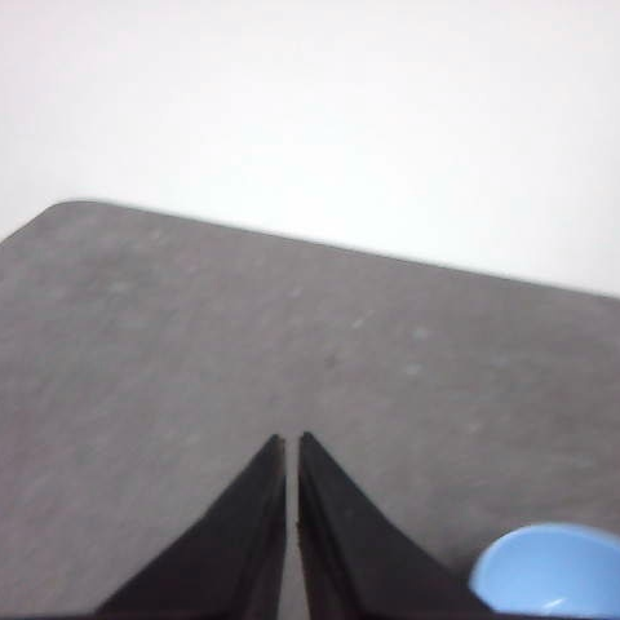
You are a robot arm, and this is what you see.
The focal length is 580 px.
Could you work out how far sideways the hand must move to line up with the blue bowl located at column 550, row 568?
14.0 centimetres to the right, roughly.
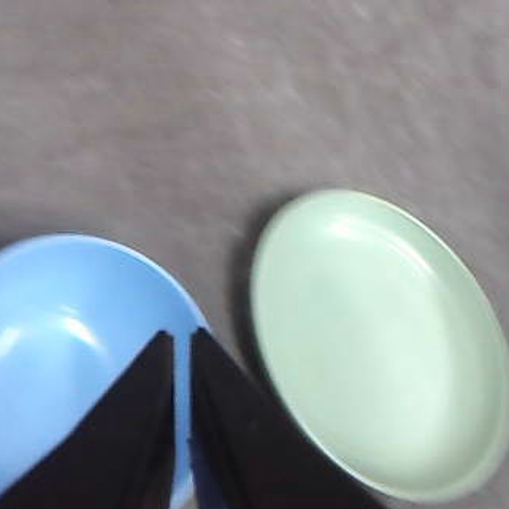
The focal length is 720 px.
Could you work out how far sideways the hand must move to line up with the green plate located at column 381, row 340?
13.0 centimetres to the right, roughly.
